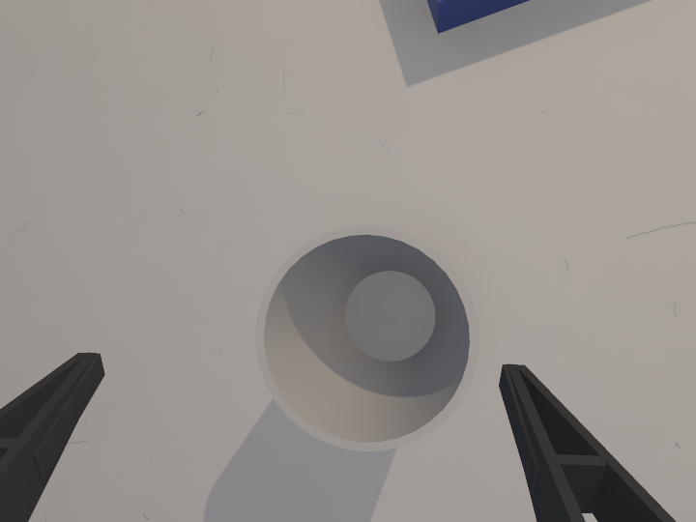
1. how far away is the surface at <648, 478> from the camera in this shot
A) 11.4 inches
B) 5.3 inches
A
2. the depth at the surface at <589, 275>?
A) 11.7 inches
B) 23.8 inches
A
3. I want to know how far the surface at <482, 519> is from the camera.
A) 11.8 inches
B) 5.6 inches
A
4. Need depth of the surface at <369, 306> from the camera.
A) 57.8 inches
B) 12.1 inches
C) 26.5 inches
D) 126.2 inches
B
5. Guess how far the surface at <112, 143> is from the lens.
A) 13.2 inches
B) 22.5 inches
C) 65.0 inches
D) 38.2 inches
A
6. Camera distance of the surface at <610, 161>?
A) 44.7 inches
B) 11.6 inches
C) 87.5 inches
D) 22.8 inches
B
7. Distance of the surface at <528, 92> from the lens?
A) 11.9 inches
B) 7.5 inches
C) 30.2 inches
D) 19.0 inches
A
